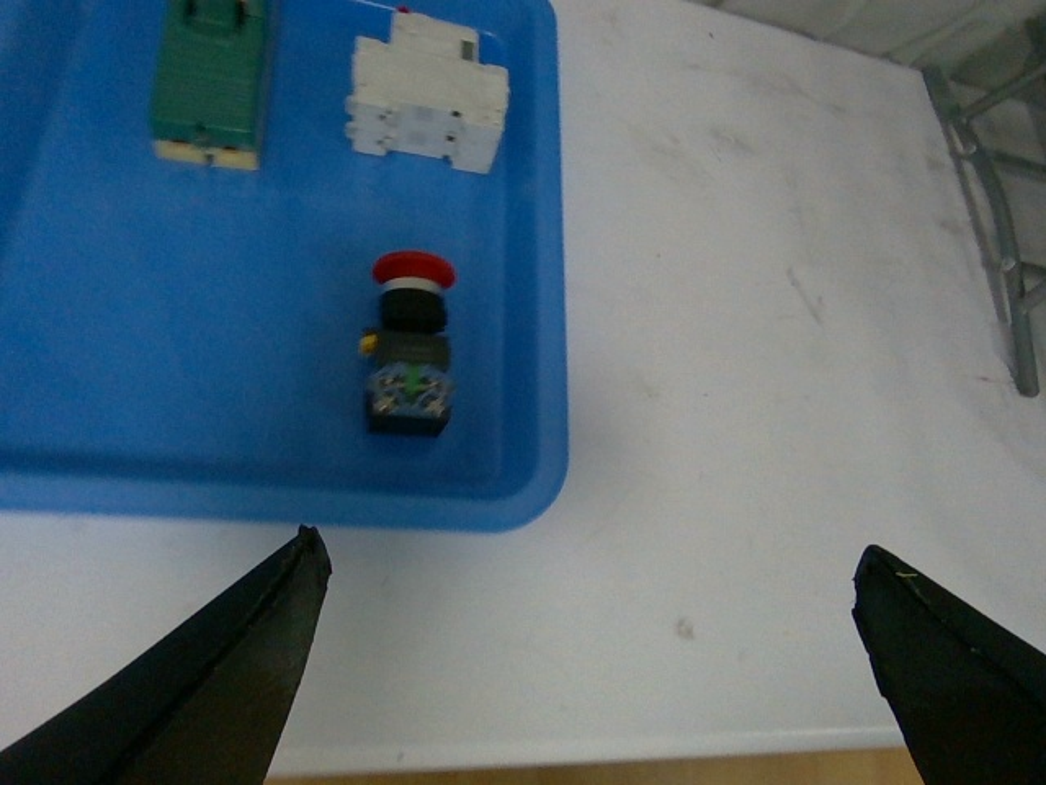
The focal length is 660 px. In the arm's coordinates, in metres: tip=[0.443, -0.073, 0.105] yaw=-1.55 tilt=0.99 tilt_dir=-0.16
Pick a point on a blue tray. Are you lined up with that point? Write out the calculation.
Blue tray: pixel (165, 362)
Where the gripper would land, going straight down: (408, 642)
Error right in the picture ≈ -0.114 m
Error up in the picture ≈ 0.106 m
Picture right, in the arm's axes = (cos(yaw), sin(yaw)) = (cos(-1.55), sin(-1.55)) = (0.021, -1.000)
Picture up, in the arm's axes = (-sin(yaw), cos(yaw)) = (1.000, 0.021)
Move = error right × picture right + error up × picture up = -0.114 × (0.021, -1.000) + 0.106 × (1.000, 0.021) = (0.104, 0.116) m
Goal = tip + move = (0.443, -0.073) + (0.104, 0.116) = (0.547, 0.043) m
Length of the move = √(0.104² + 0.116²) = 0.156 m
Lined up (within 0.02 m)? 0.156 ≥ 0.02, so no
